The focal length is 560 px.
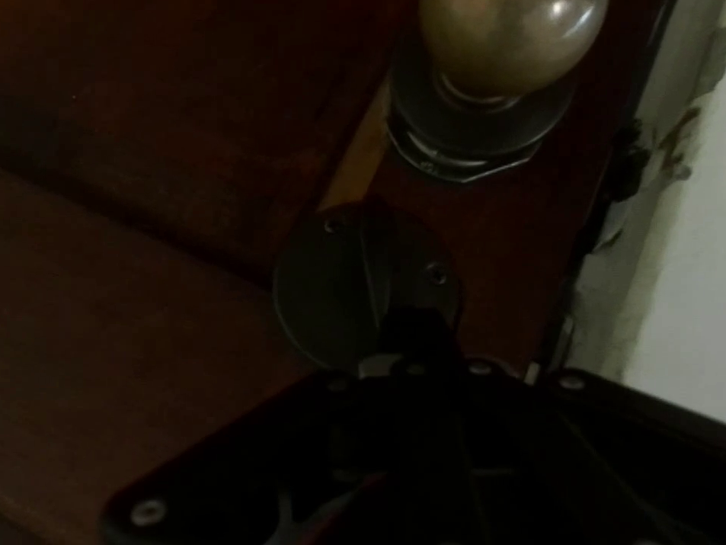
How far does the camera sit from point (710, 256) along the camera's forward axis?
0.174 metres

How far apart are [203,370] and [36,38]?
182 millimetres

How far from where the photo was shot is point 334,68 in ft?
0.806

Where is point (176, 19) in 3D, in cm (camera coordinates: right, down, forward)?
(-8.6, -11.6, 25.2)

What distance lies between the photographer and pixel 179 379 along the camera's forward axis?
18.3cm

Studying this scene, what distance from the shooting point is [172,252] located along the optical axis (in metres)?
0.199

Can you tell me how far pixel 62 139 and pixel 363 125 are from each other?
0.421 feet

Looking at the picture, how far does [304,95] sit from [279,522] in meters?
0.185

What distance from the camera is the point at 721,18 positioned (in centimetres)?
20.9

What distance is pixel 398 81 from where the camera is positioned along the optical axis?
8.07 inches

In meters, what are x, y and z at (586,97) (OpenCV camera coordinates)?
(0.088, -0.070, 0.231)

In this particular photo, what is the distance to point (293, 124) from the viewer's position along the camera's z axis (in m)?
0.236

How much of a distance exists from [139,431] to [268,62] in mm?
163

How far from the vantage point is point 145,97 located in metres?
0.238

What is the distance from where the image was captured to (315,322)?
183mm

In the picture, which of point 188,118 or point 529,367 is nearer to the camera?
point 529,367

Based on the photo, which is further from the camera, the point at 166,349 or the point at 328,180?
the point at 328,180

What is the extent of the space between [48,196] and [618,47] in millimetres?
236

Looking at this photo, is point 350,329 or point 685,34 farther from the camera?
point 685,34

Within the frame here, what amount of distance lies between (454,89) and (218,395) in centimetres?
13.0

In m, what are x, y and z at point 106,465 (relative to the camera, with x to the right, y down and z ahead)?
(-0.082, 0.062, 0.173)
